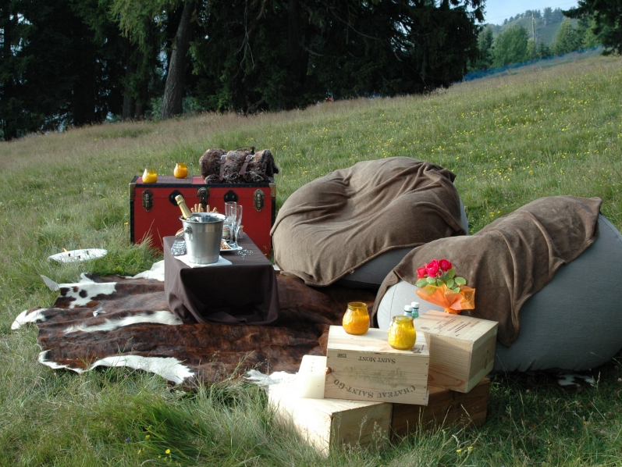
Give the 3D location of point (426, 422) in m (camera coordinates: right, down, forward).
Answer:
(0.52, 0.85, 2.67)

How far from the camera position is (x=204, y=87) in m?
19.6

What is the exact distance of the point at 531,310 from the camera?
316cm

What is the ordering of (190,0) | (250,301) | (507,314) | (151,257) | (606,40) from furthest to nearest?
(606,40) → (190,0) → (151,257) → (250,301) → (507,314)

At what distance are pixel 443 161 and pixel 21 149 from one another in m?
10.8

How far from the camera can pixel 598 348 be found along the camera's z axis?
10.4ft

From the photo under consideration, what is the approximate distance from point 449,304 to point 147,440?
164 cm

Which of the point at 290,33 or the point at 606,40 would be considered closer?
the point at 290,33

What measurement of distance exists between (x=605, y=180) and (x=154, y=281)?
13.7ft

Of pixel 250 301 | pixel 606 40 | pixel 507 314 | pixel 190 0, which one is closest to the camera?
pixel 507 314

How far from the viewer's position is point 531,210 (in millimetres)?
3585

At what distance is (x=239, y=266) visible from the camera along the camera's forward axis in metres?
3.81

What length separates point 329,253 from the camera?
4556 millimetres

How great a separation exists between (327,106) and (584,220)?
11073 mm

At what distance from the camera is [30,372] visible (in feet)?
10.5

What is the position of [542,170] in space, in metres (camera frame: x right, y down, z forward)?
(2.59, -0.70, 6.56)

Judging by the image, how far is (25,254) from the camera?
18.5 feet

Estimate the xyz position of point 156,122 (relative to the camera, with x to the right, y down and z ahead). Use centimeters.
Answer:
(-444, -320, 1713)

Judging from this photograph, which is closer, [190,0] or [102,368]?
[102,368]

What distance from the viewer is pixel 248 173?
5970 millimetres

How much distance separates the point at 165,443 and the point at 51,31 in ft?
80.4

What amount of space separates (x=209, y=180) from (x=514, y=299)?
360 cm
